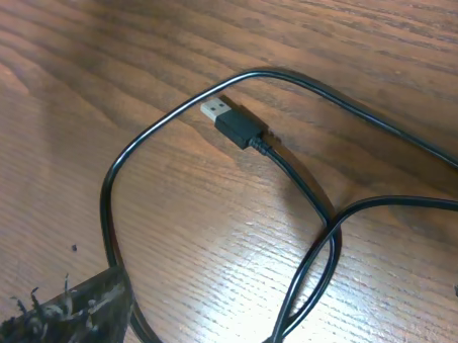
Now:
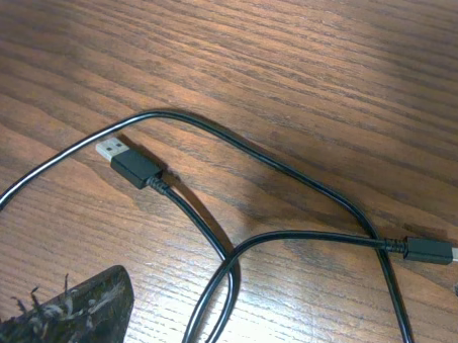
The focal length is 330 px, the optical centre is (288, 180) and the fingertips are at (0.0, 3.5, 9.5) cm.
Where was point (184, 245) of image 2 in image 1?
[284, 206]
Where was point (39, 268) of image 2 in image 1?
[153, 222]
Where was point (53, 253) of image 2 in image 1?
[163, 209]
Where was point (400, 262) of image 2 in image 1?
out of view
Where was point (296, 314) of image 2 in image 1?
[401, 284]
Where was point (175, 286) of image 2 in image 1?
[275, 247]
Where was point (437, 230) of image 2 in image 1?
out of view
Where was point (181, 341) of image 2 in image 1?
[282, 301]
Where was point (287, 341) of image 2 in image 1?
[390, 311]
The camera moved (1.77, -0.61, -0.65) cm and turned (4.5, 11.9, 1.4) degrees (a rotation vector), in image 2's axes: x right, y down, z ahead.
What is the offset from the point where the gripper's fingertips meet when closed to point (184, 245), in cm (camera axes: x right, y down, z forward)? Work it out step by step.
In image 1: (284, 206)
Lens distortion: small
Corrected for the turn = (284, 206) rotated by (-4.5, -11.9, -1.4) degrees = (215, 234)
Disparity in x = 215 − 184 = 31 px
Pixels from centre = 215 − 288 = -73 px
Depth = (focal length × move right − pixels from centre × move ahead) / disparity = (330 × 1.77 − (-73) × (-0.65)) / 31 = (584.1 − 47.45) / 31 = 536.65 / 31 = 17.3 cm
Right of the camera = (x − centre x) × depth / focal length = (184 − 288) × 17.3 / 330 = -5.5 cm
Down from the camera = (y − centre y) × depth / focal length = (245 − 180) × 17.3 / 330 = 3.4 cm
Offset = (right, down, depth) − fingertips = (-5.5, 3.4, 17.3) − (0.0, 3.5, 9.5) = (-5.5, -0.1, 7.8) cm
Between the fingers? no
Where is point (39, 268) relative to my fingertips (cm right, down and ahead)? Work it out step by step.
In image 1: (153, 222)
Lens distortion: small, but there's too little parallax to triangulate reliably
Depth by eye ≈ 17.0 cm
Right of the camera ≈ -13.0 cm
Down from the camera ≈ 4.6 cm
Offset = (right, down, depth) − fingertips = (-13.0, 4.6, 17.0) − (0.0, 3.5, 9.5) = (-13.0, 1.1, 7.5) cm
Between the fingers? no
